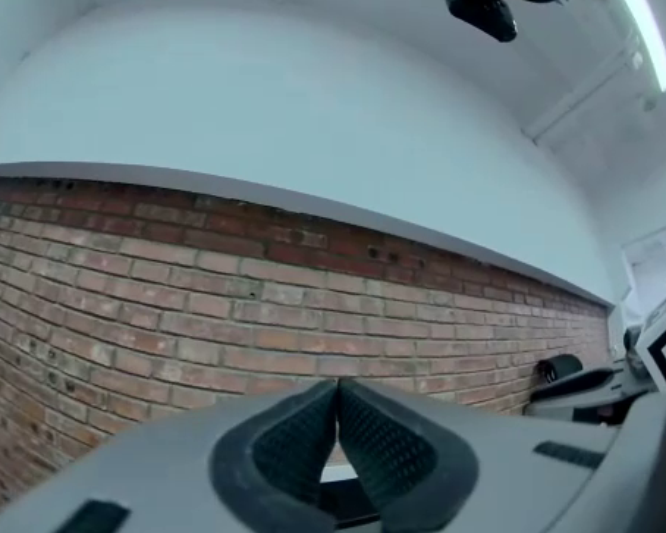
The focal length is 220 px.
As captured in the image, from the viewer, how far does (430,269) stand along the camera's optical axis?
2.422 feet

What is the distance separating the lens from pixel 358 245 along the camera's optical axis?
0.68 metres

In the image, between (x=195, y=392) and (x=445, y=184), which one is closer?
(x=195, y=392)

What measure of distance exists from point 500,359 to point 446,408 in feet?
3.18

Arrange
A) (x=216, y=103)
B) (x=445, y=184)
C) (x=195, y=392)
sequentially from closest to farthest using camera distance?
1. (x=195, y=392)
2. (x=216, y=103)
3. (x=445, y=184)

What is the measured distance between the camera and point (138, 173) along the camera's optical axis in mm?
442

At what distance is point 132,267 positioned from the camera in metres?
0.46

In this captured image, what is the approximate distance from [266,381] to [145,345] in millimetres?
308

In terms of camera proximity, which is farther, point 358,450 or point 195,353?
point 195,353

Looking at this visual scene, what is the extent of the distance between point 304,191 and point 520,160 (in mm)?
1503

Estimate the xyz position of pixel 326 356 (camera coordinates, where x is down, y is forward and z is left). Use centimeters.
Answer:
(23.3, 54.8, 1.7)

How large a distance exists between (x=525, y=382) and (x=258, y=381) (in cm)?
111.9

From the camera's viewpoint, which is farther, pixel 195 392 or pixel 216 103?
pixel 216 103

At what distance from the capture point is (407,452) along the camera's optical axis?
59 mm

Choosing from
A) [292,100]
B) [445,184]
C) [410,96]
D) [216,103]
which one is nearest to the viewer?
[216,103]

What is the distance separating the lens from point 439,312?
697 mm

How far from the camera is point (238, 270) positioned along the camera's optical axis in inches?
21.63

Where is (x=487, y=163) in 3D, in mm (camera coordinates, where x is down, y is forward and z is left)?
(-503, 893, -747)

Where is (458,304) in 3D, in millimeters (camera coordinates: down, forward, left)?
(137, 734, -455)

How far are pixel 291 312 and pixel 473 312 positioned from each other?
2.192 ft

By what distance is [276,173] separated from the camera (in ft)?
1.67

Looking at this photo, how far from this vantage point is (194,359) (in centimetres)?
45.1

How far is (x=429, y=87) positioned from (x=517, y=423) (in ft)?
4.86
